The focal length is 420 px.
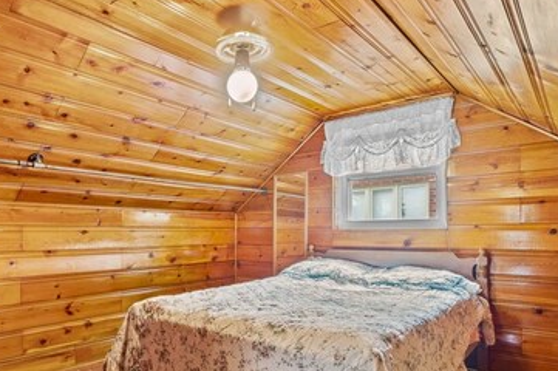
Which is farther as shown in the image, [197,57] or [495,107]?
[495,107]

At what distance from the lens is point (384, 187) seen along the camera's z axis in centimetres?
388

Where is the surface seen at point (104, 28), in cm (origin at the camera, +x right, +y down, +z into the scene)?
(-87, -76, 209)

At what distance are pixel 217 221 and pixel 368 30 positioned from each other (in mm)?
2811

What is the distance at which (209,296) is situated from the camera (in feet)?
8.52

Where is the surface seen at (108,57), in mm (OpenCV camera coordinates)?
(-933, -683, 2289)

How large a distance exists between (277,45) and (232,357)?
5.42 ft

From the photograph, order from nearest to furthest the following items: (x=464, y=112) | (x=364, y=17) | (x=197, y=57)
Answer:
(x=364, y=17), (x=197, y=57), (x=464, y=112)

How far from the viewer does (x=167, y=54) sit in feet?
7.91

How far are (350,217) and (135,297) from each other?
2093mm

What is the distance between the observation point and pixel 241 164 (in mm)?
4050

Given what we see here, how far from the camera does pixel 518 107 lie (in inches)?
114

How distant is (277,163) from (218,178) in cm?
67

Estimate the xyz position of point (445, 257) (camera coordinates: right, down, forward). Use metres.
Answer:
(1.27, 0.58, 3.46)

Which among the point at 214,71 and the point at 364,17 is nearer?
the point at 364,17

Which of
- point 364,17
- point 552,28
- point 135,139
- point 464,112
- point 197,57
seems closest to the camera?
point 552,28

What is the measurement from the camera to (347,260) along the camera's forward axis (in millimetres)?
3819

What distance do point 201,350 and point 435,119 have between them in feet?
8.44

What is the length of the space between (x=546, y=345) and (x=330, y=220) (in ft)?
6.12

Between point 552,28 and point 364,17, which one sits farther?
point 364,17

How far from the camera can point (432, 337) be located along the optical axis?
2101 mm

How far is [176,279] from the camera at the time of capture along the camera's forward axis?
404 centimetres

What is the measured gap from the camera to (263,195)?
15.0 ft
